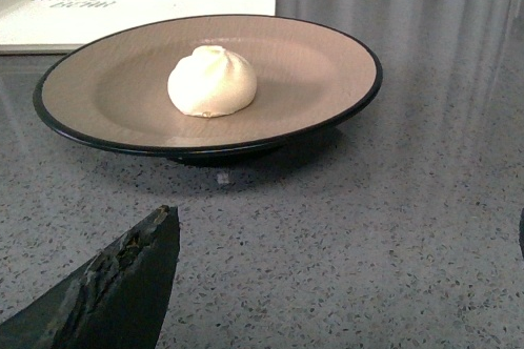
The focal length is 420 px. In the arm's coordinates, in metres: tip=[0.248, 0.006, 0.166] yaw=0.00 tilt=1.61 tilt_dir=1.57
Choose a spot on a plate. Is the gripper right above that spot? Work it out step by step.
Plate: at (103, 98)
Where the gripper would land: below the picture
Offset right in the picture: about -0.142 m
Offset up in the picture: about 0.169 m
Picture right, in the arm's axes = (cos(yaw), sin(yaw)) = (cos(0.00), sin(0.00)) = (1.000, 0.000)
Picture up, in the arm's axes = (-sin(yaw), cos(yaw)) = (0.000, 1.000)
Move = offset right * picture right + offset up * picture up = -0.142 * (1.000, 0.000) + 0.169 * (0.000, 1.000) = (-0.142, 0.169) m
Target = tip + move = (0.248, 0.006) + (-0.142, 0.169) = (0.106, 0.175) m
Distance to move = sqrt((-0.142)^2 + 0.169^2) = 0.221 m
Lined up (within 0.02 m)? 0.221 >= 0.02, so no
